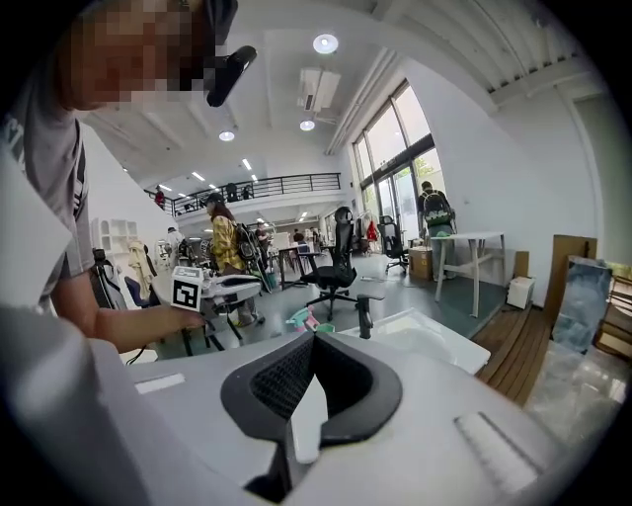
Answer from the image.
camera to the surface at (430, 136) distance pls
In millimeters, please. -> 2161 mm
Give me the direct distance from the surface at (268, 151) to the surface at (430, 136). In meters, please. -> 6.110 m
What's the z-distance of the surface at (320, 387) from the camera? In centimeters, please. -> 35.9 cm
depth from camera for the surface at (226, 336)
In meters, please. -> 1.371 m
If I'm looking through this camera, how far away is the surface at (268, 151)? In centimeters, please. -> 565.9 cm
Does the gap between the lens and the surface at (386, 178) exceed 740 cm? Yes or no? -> no
